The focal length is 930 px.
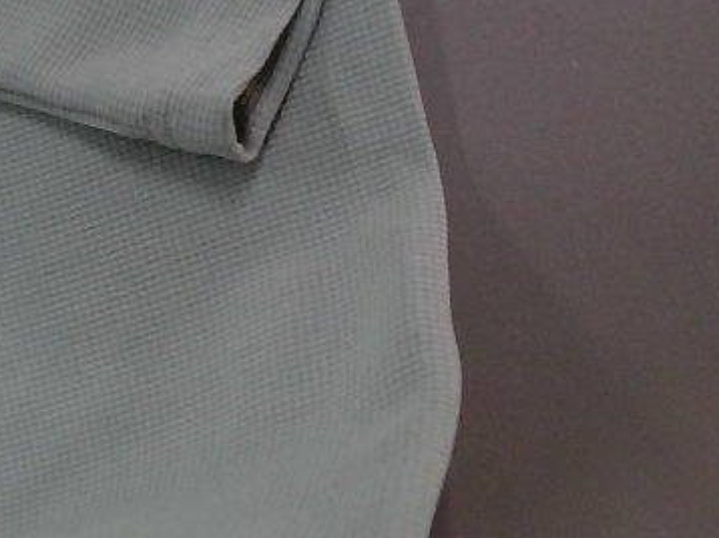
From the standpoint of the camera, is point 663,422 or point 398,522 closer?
point 398,522

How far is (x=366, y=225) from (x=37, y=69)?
94mm

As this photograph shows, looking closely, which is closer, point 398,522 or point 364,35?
point 398,522

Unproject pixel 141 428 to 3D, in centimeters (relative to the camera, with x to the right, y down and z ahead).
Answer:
(-5.4, 4.0, 22.8)

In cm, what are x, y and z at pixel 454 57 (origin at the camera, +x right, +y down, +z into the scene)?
(2.3, -5.2, 23.0)

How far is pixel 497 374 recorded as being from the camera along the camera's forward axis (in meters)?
0.225

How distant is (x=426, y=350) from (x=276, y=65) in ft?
0.259

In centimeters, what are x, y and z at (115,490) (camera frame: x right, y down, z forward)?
(-6.1, 5.5, 22.6)

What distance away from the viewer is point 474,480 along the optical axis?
0.224 m

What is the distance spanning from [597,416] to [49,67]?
0.526 ft

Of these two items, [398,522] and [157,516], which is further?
[157,516]

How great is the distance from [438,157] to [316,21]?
0.045 meters

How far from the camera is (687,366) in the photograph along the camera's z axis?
0.222m

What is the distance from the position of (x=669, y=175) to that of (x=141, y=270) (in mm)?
129

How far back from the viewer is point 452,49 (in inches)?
9.07

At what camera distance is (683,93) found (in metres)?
0.225

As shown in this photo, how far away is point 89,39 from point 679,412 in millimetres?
170

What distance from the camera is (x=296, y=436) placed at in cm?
22.2

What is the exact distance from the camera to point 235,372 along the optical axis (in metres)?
0.227

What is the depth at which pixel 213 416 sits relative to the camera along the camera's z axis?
22.6 centimetres

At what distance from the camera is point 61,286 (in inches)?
9.17
